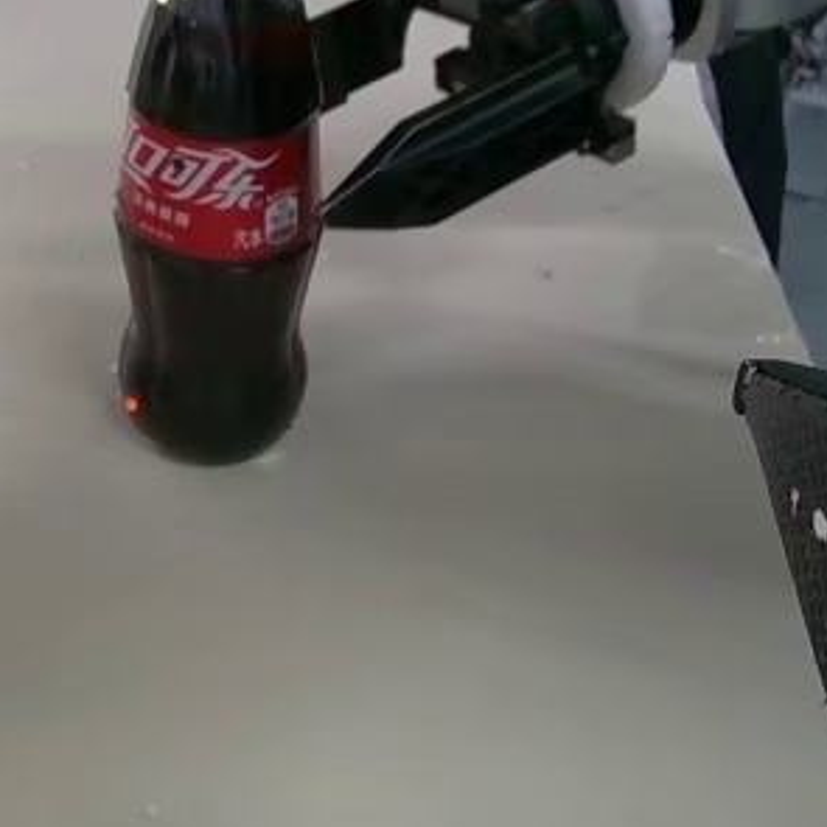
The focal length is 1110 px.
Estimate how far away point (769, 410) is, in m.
0.10
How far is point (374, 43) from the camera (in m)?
0.29
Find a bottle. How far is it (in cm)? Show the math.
Location: (217, 208)
Edge pixels: (126, 128), (314, 131)
Size in the image = √((314 - 126)² + (131 - 128)²) = 188 px
Actual size ≈ 4.8 cm
Distance = focal length · actual size / size in the image = 1110 · 4.8 / 188 = 28.3 cm
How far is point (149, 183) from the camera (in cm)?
28.4
